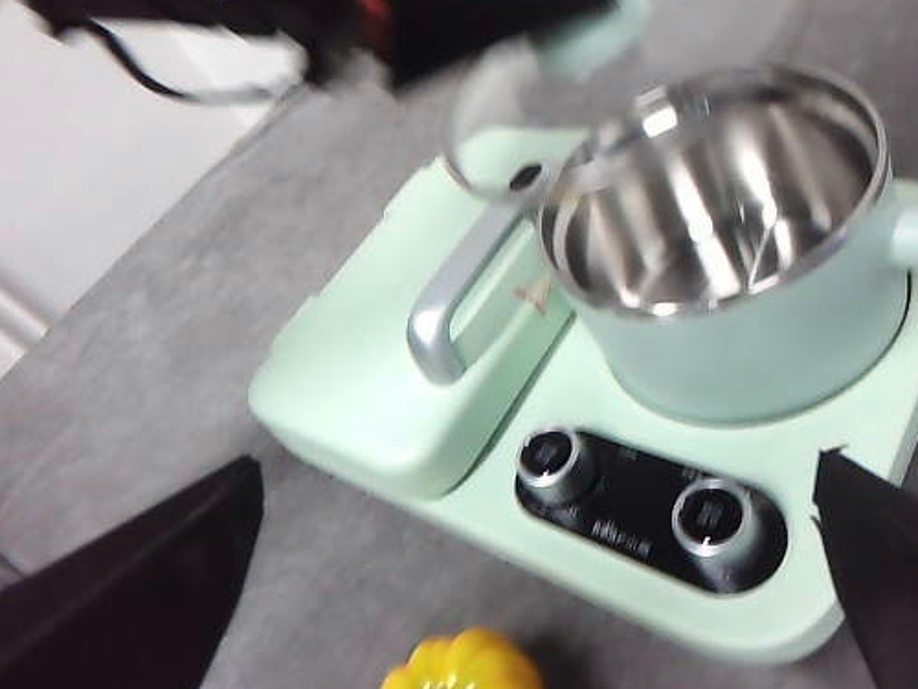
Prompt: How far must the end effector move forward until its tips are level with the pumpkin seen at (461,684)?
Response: 6.6 in

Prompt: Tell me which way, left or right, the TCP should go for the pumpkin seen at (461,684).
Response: left

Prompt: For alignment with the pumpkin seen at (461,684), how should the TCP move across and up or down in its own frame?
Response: 1.3 in to the left and 8.7 in down

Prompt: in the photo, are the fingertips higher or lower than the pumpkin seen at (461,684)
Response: higher

